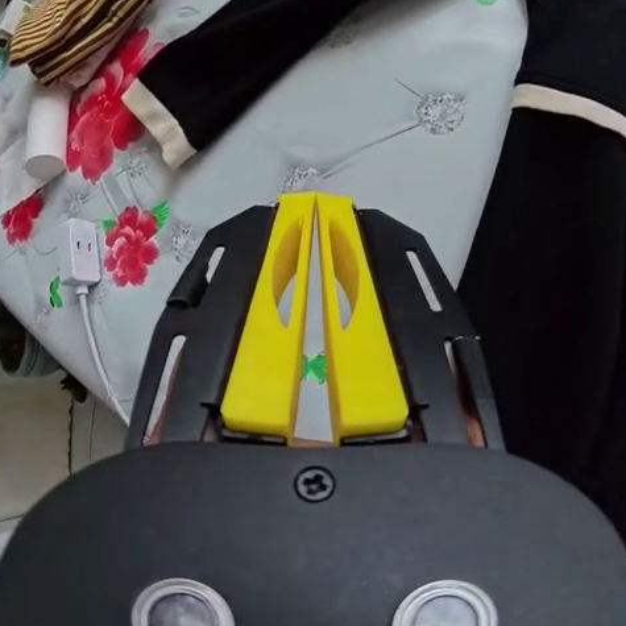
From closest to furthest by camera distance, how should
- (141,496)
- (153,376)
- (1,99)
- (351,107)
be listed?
(141,496) → (153,376) → (351,107) → (1,99)

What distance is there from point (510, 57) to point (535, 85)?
0.147 feet

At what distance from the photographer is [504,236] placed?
0.687 ft

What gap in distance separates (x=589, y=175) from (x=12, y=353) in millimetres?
1303

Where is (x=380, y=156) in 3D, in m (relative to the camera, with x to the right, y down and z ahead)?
(0.049, -0.110, 0.244)

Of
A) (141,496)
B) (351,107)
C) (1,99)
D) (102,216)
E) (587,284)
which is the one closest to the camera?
(141,496)

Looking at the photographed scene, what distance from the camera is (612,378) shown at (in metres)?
0.186

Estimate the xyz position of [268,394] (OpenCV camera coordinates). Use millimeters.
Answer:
(-9, 16, 74)

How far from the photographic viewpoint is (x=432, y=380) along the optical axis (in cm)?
7.4

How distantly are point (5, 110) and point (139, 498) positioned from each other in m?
0.801

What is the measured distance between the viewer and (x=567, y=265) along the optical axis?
0.192 meters

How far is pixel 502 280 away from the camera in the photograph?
21.2cm

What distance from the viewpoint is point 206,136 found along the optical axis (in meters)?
0.286

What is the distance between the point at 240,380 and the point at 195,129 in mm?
281

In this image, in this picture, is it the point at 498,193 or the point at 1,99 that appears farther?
the point at 1,99

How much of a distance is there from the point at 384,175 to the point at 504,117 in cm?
9.7

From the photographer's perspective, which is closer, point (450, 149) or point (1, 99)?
point (450, 149)

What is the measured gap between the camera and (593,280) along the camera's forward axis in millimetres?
184

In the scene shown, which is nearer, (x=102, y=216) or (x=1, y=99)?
(x=102, y=216)

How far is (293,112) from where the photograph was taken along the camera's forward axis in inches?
10.52

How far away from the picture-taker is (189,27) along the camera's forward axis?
0.307m

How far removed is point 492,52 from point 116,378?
432 mm

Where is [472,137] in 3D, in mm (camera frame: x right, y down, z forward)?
(111, -115, 219)
